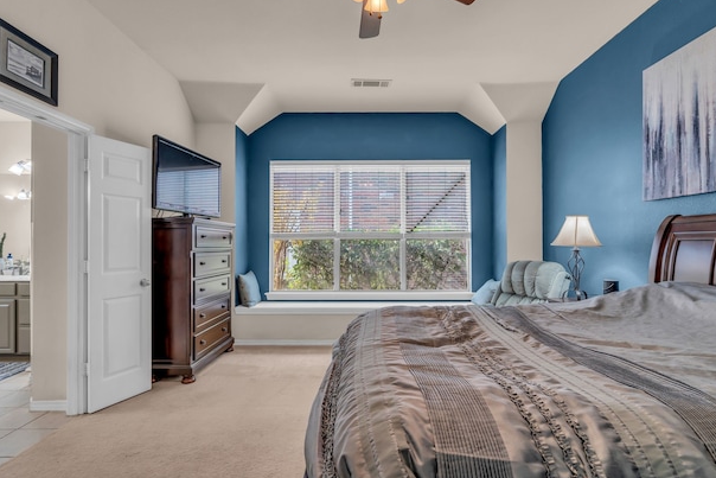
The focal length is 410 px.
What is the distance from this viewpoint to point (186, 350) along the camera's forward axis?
3400 millimetres

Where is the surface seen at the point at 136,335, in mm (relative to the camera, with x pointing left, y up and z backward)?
(1679, -730, -3141)

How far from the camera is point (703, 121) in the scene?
233 centimetres

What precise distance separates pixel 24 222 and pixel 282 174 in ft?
9.72

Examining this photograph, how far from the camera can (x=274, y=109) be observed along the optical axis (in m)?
4.85

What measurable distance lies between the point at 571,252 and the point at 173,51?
13.0ft

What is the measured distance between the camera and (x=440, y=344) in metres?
1.49

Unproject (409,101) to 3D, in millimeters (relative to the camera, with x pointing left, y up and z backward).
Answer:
(-583, 1554, -4675)

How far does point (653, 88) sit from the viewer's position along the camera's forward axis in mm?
2738

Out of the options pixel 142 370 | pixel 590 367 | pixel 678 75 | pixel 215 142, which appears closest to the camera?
pixel 590 367

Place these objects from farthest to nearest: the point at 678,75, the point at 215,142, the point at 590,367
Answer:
the point at 215,142 → the point at 678,75 → the point at 590,367

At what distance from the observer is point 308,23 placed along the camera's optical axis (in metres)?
3.06

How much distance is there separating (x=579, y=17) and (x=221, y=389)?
152 inches

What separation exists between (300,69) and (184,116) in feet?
4.52

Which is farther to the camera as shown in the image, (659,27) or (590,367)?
(659,27)

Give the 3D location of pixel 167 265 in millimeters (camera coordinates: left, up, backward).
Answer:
(1580, -217, -3436)

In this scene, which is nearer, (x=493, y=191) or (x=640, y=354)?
(x=640, y=354)

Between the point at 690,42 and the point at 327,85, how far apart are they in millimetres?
2931

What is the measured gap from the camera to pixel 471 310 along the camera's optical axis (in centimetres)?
209

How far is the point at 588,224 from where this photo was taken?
10.3 feet

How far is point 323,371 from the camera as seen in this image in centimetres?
369

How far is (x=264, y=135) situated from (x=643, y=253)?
4053 millimetres
